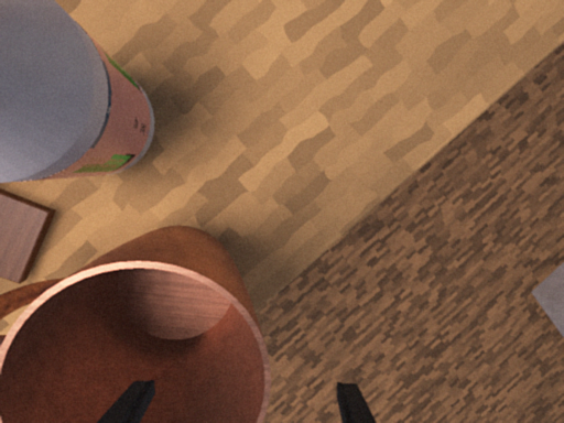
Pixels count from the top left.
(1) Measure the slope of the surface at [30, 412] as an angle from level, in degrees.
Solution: 89
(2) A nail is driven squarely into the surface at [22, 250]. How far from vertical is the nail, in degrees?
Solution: 0
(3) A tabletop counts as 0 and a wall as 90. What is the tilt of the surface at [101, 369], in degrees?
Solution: 87
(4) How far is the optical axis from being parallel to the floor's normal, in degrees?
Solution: 11
